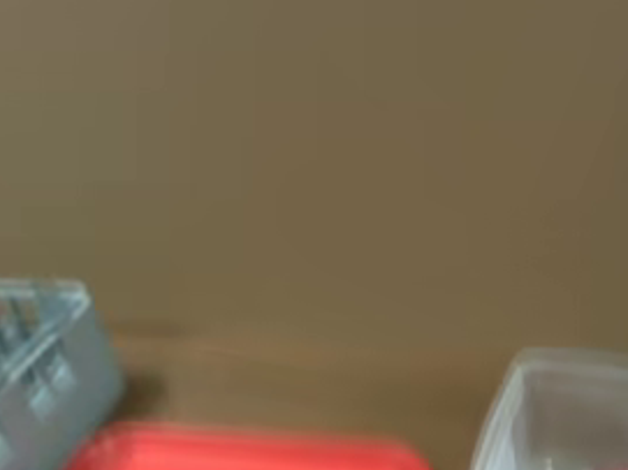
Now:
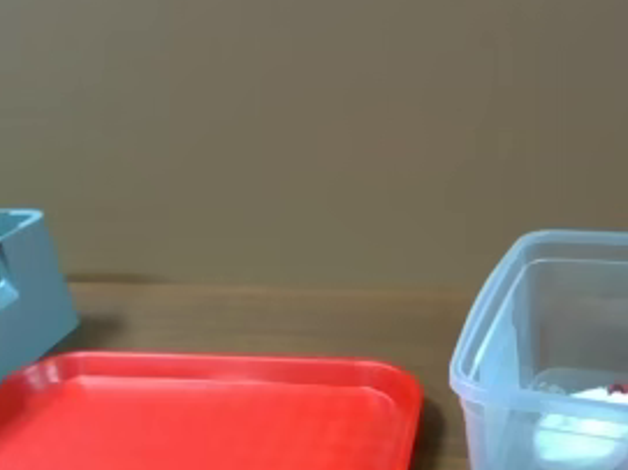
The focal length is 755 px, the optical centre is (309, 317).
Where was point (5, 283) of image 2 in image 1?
[65, 371]
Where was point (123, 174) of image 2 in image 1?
[158, 245]
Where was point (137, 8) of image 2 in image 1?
[167, 107]
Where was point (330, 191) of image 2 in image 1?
[348, 267]
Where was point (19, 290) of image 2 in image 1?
[77, 378]
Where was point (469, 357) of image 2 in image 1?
out of view
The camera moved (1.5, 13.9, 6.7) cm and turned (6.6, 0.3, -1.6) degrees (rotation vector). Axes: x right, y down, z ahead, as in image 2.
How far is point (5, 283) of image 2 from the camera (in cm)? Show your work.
Match in image 1: (65, 371)
Lens distortion: small
Without the rotation = (65, 371) rotated by (-6.6, -0.3, 1.6) degrees = (54, 453)
Parallax in y = 453 − 283 = 170 px
Pixels from centre = 453 − 317 = 136 px
Depth = (focal length × move down − pixels from centre × move ahead) ÷ parallax = (755 × 13.9 − 136 × 6.7) ÷ 170 = (10494.5 − 911.2) ÷ 170 = 9583.3 ÷ 170 = 56.4 cm
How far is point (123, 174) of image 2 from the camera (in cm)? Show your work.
Match in image 1: (158, 245)
Lens distortion: small
Without the rotation = (158, 245) rotated by (-6.6, -0.3, 1.6) degrees = (155, 328)
Parallax in y = 328 − 174 = 154 px
Pixels from centre = 328 − 317 = 11 px
Depth = (focal length × move down − pixels from centre × move ahead) ÷ parallax = (755 × 13.9 − 11 × 6.7) ÷ 154 = (10494.5 − 73.7) ÷ 154 = 10420.8 ÷ 154 = 67.7 cm
